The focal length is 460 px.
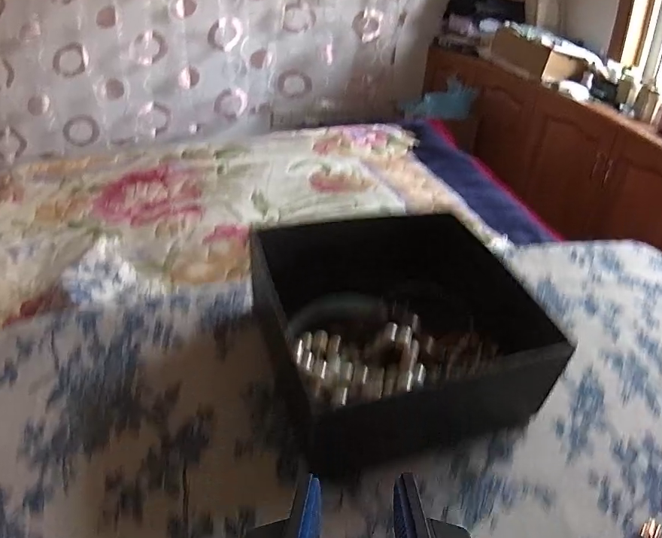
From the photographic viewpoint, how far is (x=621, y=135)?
123.5cm

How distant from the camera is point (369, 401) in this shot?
0.16 m

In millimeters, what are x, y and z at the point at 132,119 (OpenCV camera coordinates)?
(-838, -677, 1795)

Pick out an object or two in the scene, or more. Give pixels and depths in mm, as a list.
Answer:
- black box [435,414]: 181 mm
- beads [359,362]: 215 mm

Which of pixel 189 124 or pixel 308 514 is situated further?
pixel 189 124

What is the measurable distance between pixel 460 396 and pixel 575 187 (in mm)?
1546

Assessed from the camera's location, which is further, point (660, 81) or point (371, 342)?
point (660, 81)

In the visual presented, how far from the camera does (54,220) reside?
946 mm

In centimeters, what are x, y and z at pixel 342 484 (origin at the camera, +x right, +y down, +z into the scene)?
(0.5, 9.4, 18.8)

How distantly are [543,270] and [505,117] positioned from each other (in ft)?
5.25

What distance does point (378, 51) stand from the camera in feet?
6.53

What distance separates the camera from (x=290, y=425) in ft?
0.70

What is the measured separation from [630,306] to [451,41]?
2056 millimetres

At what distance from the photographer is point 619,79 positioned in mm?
1478

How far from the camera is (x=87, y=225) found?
92.6 cm

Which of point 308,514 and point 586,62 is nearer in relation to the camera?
point 308,514

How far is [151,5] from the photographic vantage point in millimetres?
1557

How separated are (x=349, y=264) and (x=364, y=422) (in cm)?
12.4
